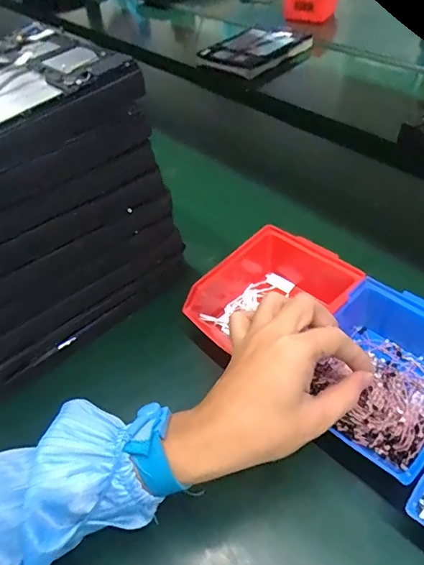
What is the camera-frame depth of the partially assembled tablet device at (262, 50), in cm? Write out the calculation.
Opposite edges: (197, 65), (313, 38)
Actual span parallel to the image plane ≈ 26.3 cm
Apparent span = √((313 - 197)² + (65 - 38)²) = 119 px
Focal length ≈ 450 px
Depth = focal length · actual span / apparent span = 450 · 26.3 / 119 = 99.5 cm
